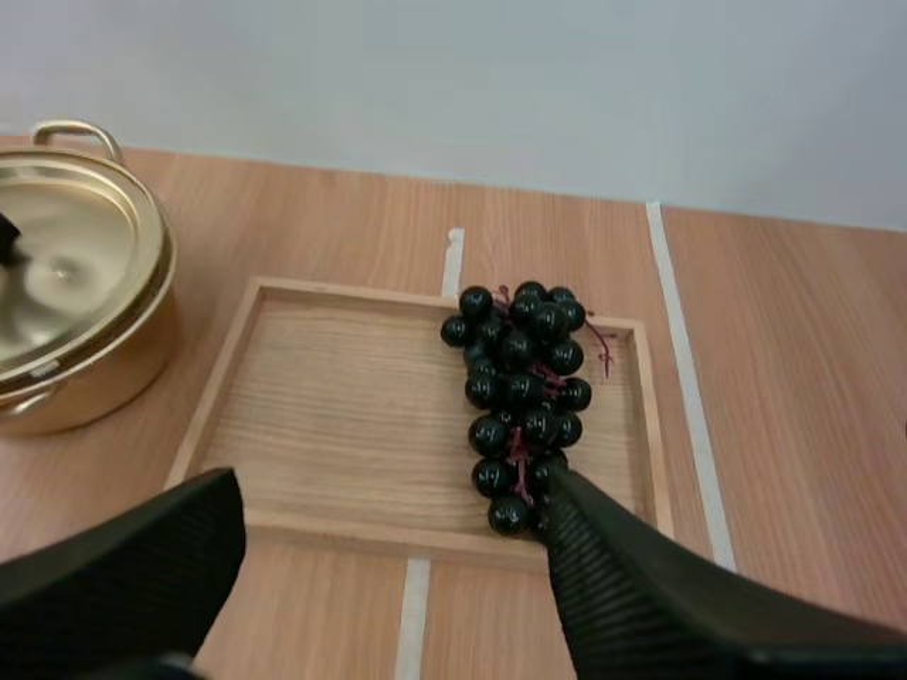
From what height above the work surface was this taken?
The lens's height over the work surface is 30 centimeters.

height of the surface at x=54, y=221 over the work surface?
Measured up from the work surface, the surface at x=54, y=221 is at 7 centimeters.

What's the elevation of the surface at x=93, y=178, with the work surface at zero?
Measured up from the work surface, the surface at x=93, y=178 is at 8 centimeters.

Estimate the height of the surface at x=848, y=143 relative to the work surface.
Relative to the work surface, the height of the surface at x=848, y=143 is 7 centimeters.

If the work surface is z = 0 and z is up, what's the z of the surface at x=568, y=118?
The surface at x=568, y=118 is 7 centimeters above the work surface.

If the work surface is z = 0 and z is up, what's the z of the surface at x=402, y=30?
Relative to the work surface, the height of the surface at x=402, y=30 is 12 centimeters.

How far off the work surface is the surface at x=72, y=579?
Relative to the work surface, the height of the surface at x=72, y=579 is 23 centimeters.

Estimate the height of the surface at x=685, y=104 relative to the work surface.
Relative to the work surface, the height of the surface at x=685, y=104 is 9 centimeters.

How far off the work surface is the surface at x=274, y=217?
Measured up from the work surface, the surface at x=274, y=217 is at 0 centimeters.

